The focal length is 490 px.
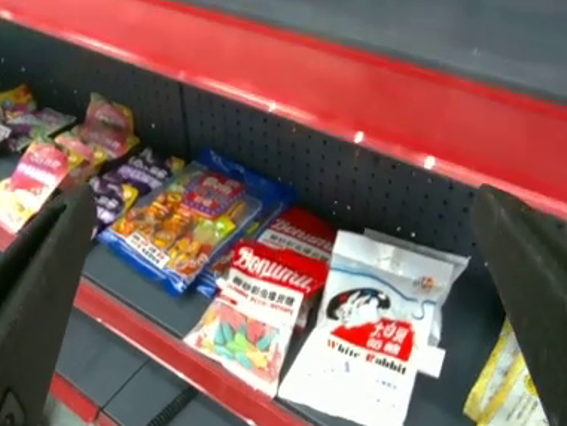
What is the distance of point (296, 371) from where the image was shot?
1.815ft

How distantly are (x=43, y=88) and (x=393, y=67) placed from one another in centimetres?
94.7

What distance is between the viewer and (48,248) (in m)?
0.094

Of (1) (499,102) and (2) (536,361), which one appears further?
(1) (499,102)

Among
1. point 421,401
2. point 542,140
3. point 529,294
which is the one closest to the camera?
point 529,294

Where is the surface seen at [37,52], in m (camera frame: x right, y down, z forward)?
(-0.472, -0.308, 0.913)

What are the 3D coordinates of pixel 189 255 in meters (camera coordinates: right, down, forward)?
(-0.124, 0.058, 0.645)

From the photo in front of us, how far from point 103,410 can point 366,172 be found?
68.5cm

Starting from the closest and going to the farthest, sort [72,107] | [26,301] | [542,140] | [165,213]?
1. [26,301]
2. [542,140]
3. [165,213]
4. [72,107]

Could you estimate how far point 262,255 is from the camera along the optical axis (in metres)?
0.635

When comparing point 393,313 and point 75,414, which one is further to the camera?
point 75,414

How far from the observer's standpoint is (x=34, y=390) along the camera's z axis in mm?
86

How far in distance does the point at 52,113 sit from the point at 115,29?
29.07 inches

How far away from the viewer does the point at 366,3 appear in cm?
27.8

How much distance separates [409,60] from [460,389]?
1.501 feet

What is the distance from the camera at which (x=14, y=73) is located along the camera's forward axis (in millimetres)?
1003

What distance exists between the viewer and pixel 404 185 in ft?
2.116

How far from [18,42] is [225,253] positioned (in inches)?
25.48

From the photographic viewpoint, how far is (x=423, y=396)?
0.554 metres

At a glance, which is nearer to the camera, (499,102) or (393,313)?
(499,102)

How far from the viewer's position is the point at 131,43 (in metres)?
0.297

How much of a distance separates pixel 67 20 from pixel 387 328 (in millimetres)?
443

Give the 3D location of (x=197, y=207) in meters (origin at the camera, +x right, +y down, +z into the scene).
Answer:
(-0.124, -0.006, 0.705)
